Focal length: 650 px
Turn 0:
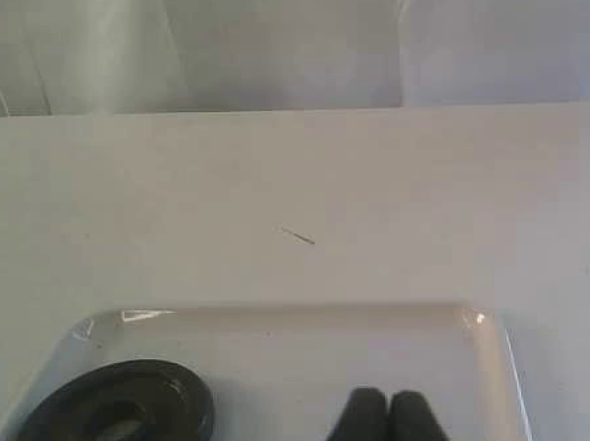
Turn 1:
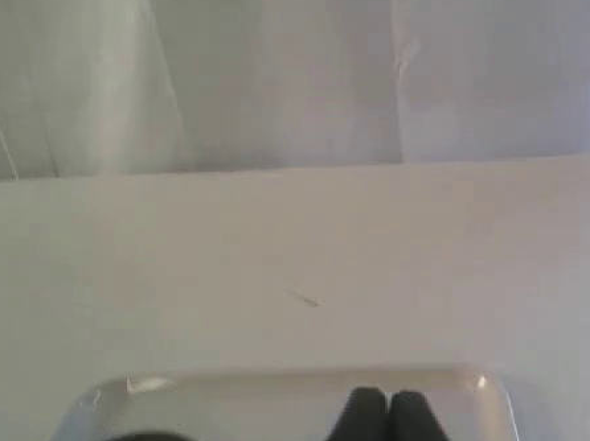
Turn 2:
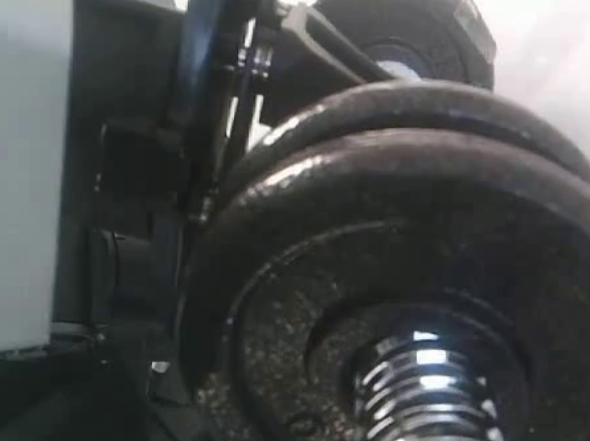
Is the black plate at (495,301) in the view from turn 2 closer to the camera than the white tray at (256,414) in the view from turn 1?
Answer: yes
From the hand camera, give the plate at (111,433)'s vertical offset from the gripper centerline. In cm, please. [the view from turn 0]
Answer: 12.4 centimeters down
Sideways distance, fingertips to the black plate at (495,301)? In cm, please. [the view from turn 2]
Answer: 1.5 centimeters to the right
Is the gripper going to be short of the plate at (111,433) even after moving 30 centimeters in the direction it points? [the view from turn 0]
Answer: no
